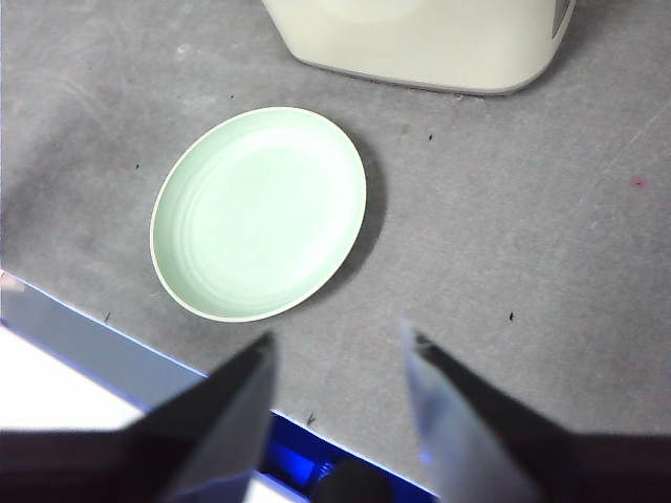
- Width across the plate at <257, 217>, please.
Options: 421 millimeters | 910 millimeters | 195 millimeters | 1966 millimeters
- 195 millimeters
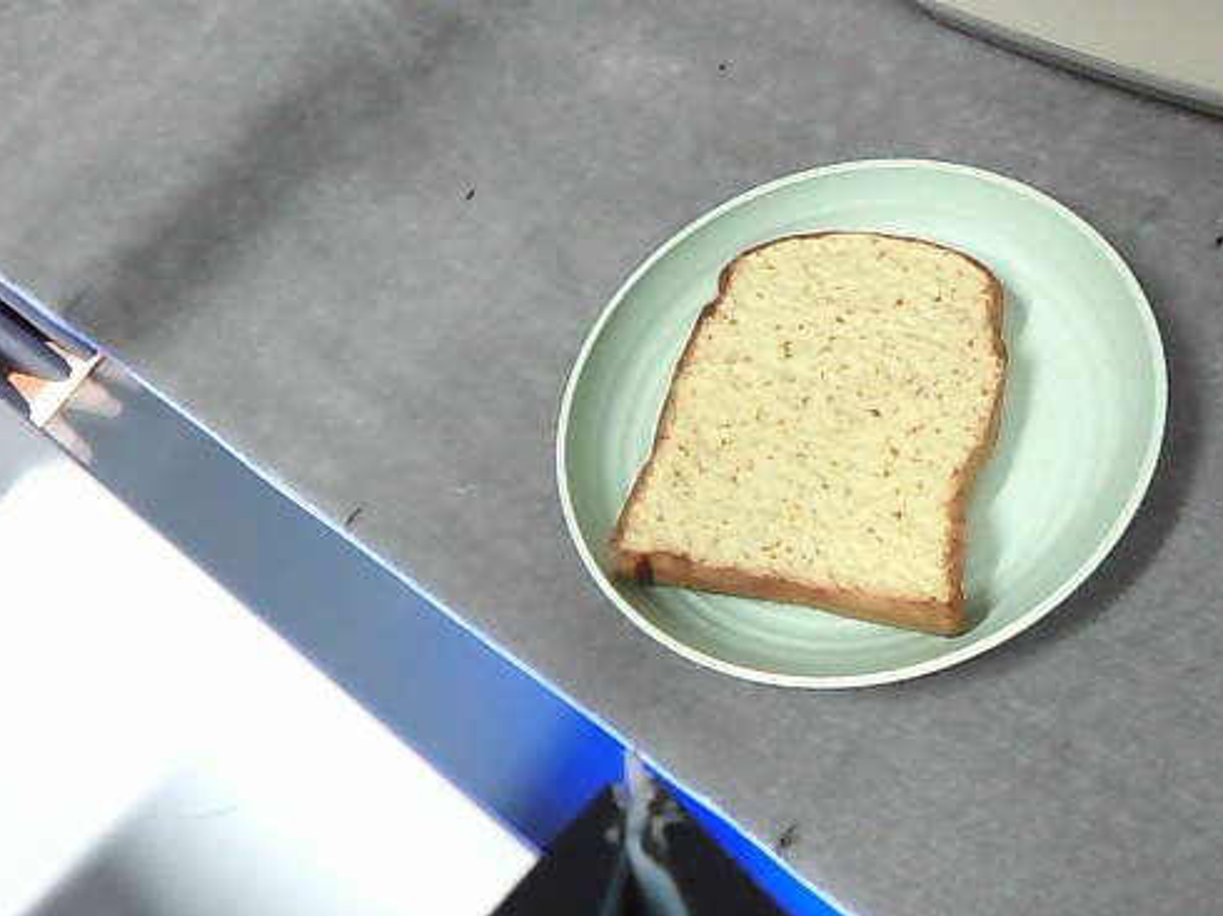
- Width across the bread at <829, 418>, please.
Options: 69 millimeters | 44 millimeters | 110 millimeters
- 110 millimeters
